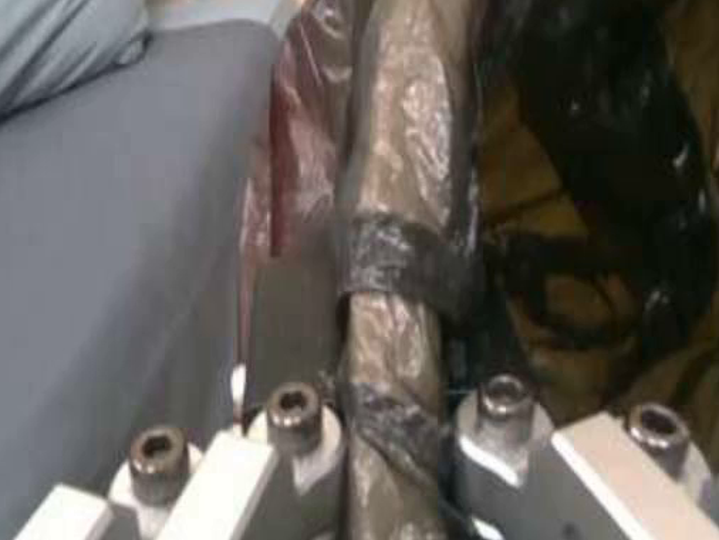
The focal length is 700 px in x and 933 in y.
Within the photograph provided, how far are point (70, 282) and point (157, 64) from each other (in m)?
0.32

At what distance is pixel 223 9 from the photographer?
0.87 m

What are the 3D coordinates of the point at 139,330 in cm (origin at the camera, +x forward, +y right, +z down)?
(50.7, -16.3, 3.4)

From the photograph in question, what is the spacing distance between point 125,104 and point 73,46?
0.334 feet

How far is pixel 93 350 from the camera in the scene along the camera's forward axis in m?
0.47

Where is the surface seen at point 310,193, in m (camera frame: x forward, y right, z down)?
(0.163, -0.012, -0.013)

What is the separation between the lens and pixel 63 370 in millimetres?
453

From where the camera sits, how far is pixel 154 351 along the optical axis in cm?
51.4

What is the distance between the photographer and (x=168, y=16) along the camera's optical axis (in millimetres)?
882

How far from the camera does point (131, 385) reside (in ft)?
1.60

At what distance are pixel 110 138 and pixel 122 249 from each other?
176 millimetres

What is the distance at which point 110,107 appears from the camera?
28.79 inches

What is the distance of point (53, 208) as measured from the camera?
0.61 m

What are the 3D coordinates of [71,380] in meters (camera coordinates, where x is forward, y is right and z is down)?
(0.451, -0.191, 0.055)

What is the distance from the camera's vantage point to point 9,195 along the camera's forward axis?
646 millimetres

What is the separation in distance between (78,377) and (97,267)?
9.3cm
